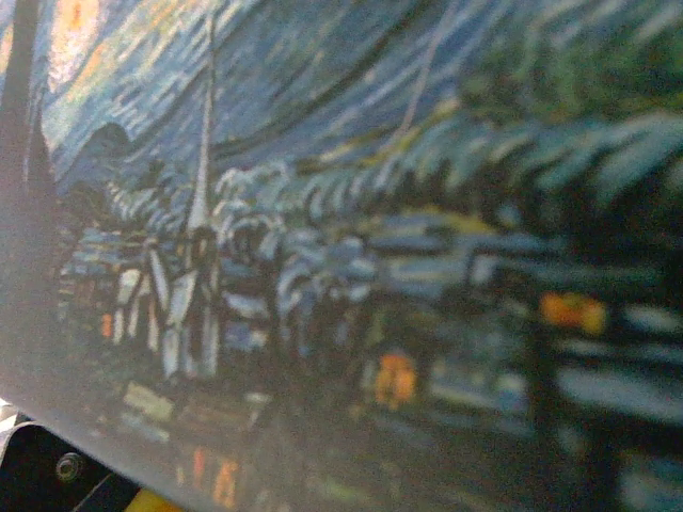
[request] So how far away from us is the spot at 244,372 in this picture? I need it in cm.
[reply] About 8.5 centimetres
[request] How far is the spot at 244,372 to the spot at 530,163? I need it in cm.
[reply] About 6.5 centimetres
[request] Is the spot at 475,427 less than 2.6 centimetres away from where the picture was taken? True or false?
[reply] False
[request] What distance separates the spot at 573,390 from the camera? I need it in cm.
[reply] About 5.3 centimetres
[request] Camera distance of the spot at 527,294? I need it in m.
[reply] About 0.057 metres
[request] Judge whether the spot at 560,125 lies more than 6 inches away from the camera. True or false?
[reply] False
